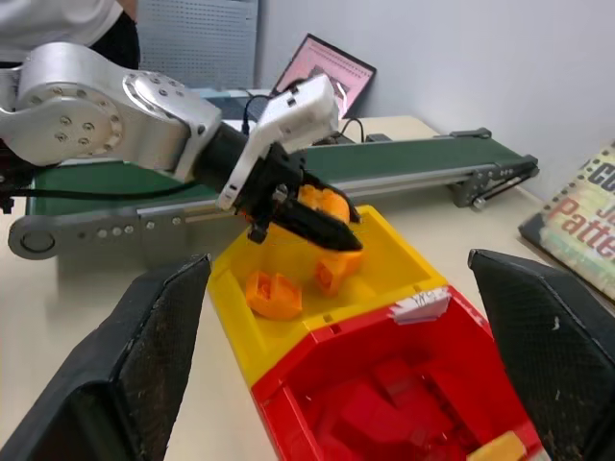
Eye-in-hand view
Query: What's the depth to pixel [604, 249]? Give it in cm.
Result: About 47.7cm
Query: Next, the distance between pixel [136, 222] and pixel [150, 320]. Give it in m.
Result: About 0.300m
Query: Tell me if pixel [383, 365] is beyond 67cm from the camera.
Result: No
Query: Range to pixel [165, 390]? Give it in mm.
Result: About 72mm
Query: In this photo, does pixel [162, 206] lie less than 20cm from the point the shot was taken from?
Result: No
